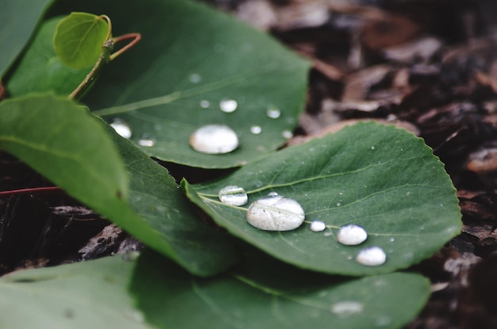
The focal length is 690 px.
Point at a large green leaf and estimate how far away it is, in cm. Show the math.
Pixel: (348, 195)
Endpoints: (193, 199), (455, 197)
Size in the image = √((455 − 193)² + (199 − 197)²) = 262 px
True size ≈ 4.1 cm
Depth = focal length × true size ÷ size in the image = 690 × 4.1 ÷ 262 = 10.8 cm
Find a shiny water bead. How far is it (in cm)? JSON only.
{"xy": [275, 214], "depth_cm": 10.7}
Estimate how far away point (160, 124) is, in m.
0.14
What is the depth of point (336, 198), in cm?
11.1
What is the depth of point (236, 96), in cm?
14.4
